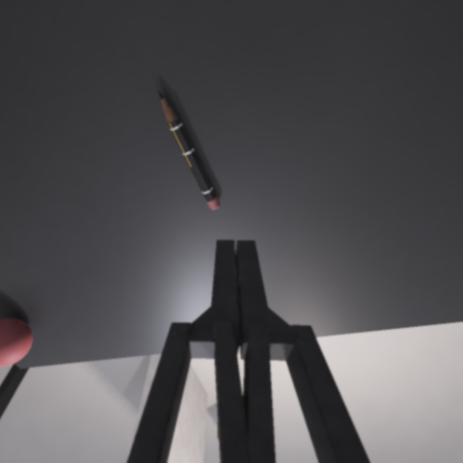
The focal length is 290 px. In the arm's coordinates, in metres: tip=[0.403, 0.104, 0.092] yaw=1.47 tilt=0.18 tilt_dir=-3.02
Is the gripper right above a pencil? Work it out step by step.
Pencil: pixel (189, 154)
Going straight down, the gripper lands at: (233, 157)
Gap right in the image: about -0.033 m
Gap up in the image: about 0.006 m
Image right, in the arm's axes = (cos(yaw), sin(yaw)) = (cos(1.47), sin(1.47)) = (0.101, 0.995)
Image up, in the arm's axes = (-sin(yaw), cos(yaw)) = (-0.995, 0.101)
Move = gap right * image right + gap up * image up = -0.033 * (0.101, 0.995) + 0.006 * (-0.995, 0.101) = (-0.009, -0.032) m
New position = tip + move = (0.403, 0.104) + (-0.009, -0.032) = (0.394, 0.072) m
Length of the move = sqrt((-0.009)^2 + (-0.032)^2) = 0.033 m
Lined up (within 0.02 m)? 0.033 >= 0.02, so no
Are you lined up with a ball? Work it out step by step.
Ball: pixel (5, 341)
Going straight down, the gripper lands at: (233, 157)
Gap right in the image: about -0.245 m
Gap up in the image: about -0.208 m
Image right, in the arm's axes = (cos(yaw), sin(yaw)) = (cos(1.47), sin(1.47)) = (0.101, 0.995)
Image up, in the arm's axes = (-sin(yaw), cos(yaw)) = (-0.995, 0.101)
Move = gap right * image right + gap up * image up = -0.245 * (0.101, 0.995) + (-0.208) * (-0.995, 0.101) = (0.182, -0.265) m
New position = tip + move = (0.403, 0.104) + (0.182, -0.265) = (0.585, -0.161) m
Length of the move = sqrt(0.182^2 + (-0.265)^2) = 0.321 m
Lined up (within 0.02 m)? 0.321 >= 0.02, so no
